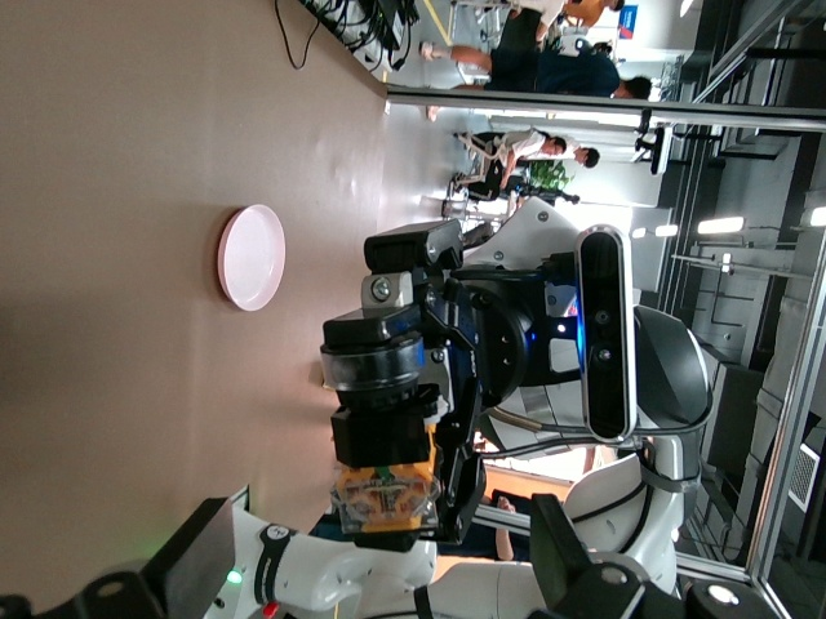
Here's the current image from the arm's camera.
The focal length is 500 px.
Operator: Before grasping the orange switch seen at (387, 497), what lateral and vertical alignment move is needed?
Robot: 0.002 metres right, 0.009 metres up
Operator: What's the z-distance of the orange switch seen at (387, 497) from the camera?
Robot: approximately 0.149 metres
